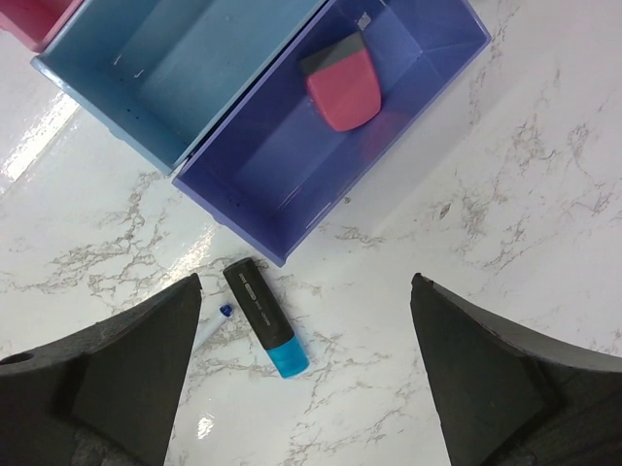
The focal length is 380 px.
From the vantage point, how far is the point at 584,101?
292 millimetres

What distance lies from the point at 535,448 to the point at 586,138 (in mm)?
317

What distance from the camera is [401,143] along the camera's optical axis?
280 millimetres

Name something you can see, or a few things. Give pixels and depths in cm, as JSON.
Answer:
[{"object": "purple-blue tray", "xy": [292, 156], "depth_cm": 26.7}, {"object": "black-and-blue highlighter", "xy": [264, 316], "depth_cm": 28.9}, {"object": "pink eraser", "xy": [342, 83], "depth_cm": 23.5}]

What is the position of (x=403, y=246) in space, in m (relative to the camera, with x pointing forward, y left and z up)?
(0.306, -0.076, -0.010)

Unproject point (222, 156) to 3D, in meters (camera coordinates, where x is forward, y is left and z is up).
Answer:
(0.257, 0.059, 0.052)

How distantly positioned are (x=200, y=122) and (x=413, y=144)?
0.15 m

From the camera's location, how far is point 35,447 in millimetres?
63

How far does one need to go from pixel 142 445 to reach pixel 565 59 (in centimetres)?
34.9

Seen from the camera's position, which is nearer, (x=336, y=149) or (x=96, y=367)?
(x=96, y=367)

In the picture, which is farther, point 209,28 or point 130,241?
point 130,241

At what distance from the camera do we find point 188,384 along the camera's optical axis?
0.32 metres

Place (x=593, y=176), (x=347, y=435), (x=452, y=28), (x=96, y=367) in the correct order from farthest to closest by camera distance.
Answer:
(x=347, y=435)
(x=593, y=176)
(x=452, y=28)
(x=96, y=367)

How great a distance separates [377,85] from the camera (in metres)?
0.24

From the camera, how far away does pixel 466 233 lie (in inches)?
12.27

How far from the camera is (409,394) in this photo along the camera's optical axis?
0.35 meters

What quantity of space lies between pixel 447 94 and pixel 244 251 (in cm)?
18.8

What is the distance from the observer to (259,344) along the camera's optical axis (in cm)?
31.3
